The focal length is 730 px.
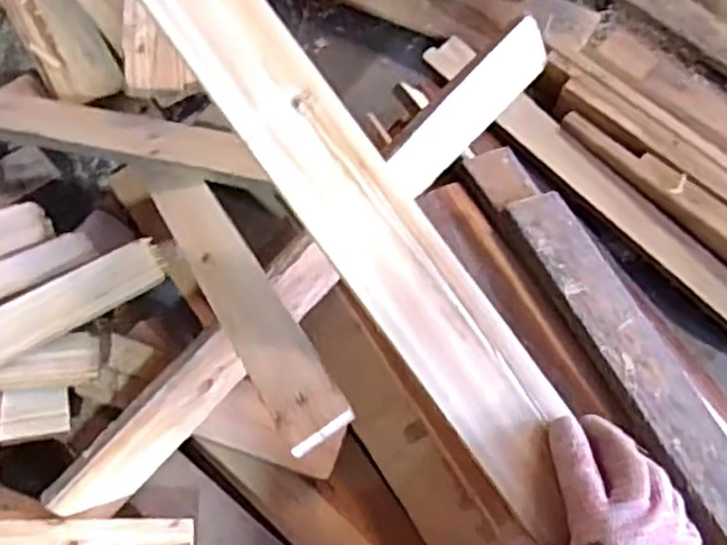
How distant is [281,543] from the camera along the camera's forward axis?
2.025 ft

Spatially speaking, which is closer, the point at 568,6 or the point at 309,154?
the point at 309,154

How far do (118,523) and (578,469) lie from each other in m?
0.362

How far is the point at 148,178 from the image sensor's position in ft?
2.340

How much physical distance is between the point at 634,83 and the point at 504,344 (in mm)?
420

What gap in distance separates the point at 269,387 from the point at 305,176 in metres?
0.152

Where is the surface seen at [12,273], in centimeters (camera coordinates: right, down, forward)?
(-31.6, 0.2, 64.9)

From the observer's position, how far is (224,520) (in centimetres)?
61.4

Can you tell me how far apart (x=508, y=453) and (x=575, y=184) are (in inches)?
14.43

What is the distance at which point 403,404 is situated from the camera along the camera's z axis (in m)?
0.639

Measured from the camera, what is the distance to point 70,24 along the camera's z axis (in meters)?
0.805

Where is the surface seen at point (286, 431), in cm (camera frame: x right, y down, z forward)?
(-5.5, 11.1, 50.0)

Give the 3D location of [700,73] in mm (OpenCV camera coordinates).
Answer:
(370, -216, 840)

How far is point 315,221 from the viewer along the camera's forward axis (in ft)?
1.649

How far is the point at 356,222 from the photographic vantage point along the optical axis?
0.503 meters

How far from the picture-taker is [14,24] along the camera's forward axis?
816 mm

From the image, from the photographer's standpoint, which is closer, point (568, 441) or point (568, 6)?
point (568, 441)

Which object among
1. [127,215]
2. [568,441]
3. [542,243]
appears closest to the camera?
[568,441]

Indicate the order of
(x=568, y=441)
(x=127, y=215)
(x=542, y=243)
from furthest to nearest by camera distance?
(x=127, y=215) > (x=542, y=243) > (x=568, y=441)

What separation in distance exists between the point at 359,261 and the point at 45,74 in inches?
19.29

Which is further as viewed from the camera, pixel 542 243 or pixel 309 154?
pixel 542 243

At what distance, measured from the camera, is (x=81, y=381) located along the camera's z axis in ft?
2.023

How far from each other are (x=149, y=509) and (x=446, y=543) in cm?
25.6
